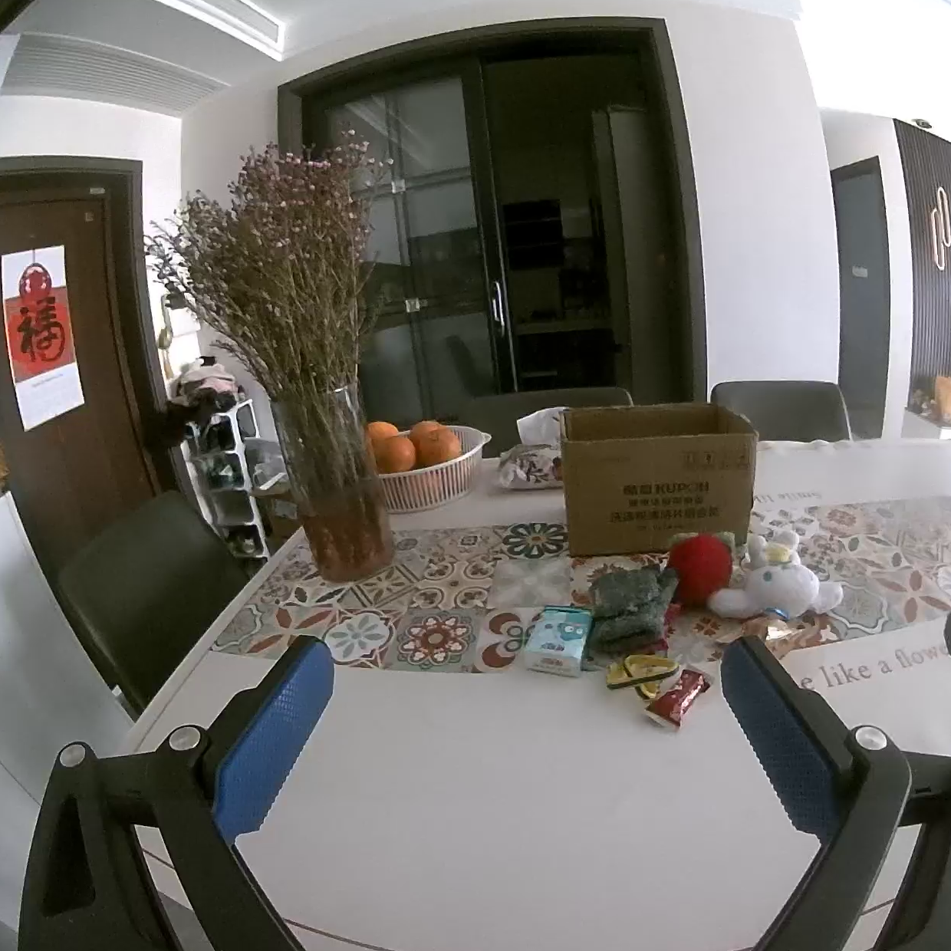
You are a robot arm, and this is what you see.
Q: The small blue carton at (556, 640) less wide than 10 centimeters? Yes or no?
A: Yes
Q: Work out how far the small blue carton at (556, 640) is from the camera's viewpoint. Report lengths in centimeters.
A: 41.3
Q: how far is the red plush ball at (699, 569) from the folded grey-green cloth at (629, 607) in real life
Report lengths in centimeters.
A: 8.7
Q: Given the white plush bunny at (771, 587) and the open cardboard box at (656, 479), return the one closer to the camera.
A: white plush bunny
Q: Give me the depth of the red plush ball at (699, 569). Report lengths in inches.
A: 17.3
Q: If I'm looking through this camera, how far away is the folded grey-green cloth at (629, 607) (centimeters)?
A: 41.3
